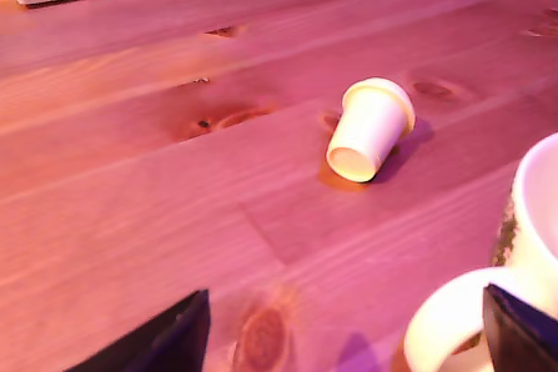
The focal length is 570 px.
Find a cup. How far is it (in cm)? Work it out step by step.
Pixel: (380, 117)
Edges: (332, 167), (398, 86)
Apparent size = sqrt((398 - 332)^2 + (167 - 86)^2) = 104 px
Real size: about 5.0 cm
Depth = focal length * real size / apparent size = 570 * 5.0 / 104 = 27.4 cm
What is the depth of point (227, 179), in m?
0.27
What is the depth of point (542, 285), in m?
0.15
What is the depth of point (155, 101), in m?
0.30
